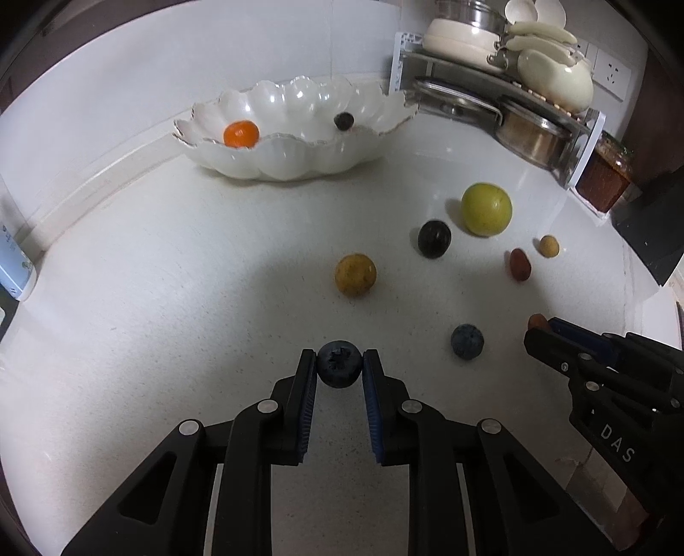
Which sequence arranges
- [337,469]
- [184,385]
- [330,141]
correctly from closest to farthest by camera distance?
1. [337,469]
2. [184,385]
3. [330,141]

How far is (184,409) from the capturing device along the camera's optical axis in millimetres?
126

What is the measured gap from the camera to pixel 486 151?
0.339m

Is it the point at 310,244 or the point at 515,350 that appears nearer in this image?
the point at 515,350

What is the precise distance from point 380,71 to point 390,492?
26.73 inches

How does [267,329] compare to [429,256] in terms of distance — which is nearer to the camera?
[267,329]

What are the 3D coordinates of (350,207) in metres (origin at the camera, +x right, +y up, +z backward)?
(0.010, 0.075, -0.229)

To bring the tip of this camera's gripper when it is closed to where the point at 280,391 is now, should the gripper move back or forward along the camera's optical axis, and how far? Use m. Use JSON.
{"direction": "back", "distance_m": 0.042}

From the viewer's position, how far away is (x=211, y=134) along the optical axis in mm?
272

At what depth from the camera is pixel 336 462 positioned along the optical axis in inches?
4.62

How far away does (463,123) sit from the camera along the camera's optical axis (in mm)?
416

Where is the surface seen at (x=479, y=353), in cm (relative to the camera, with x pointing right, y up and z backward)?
(8.7, -3.9, -14.4)

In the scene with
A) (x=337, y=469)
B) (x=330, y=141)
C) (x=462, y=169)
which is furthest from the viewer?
(x=462, y=169)

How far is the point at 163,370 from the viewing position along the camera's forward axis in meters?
0.139

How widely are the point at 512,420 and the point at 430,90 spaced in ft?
1.675

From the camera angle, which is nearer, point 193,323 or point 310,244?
point 193,323

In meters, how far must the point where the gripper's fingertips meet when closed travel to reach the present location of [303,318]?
0.045

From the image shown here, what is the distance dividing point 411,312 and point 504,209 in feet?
0.410

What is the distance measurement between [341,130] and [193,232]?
0.236 metres

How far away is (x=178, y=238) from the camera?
205mm

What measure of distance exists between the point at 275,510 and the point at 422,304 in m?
0.158

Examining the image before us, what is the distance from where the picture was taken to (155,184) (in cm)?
26.3

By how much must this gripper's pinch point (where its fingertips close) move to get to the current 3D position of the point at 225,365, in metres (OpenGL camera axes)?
(-0.069, -0.011, -0.014)

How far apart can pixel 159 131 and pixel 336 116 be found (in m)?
0.261

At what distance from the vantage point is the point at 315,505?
10.3 centimetres

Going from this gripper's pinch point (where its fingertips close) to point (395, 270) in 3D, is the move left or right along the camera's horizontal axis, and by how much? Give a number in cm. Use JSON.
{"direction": "right", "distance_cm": 4.1}

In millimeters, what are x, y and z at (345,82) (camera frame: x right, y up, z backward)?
(10, 325, -316)
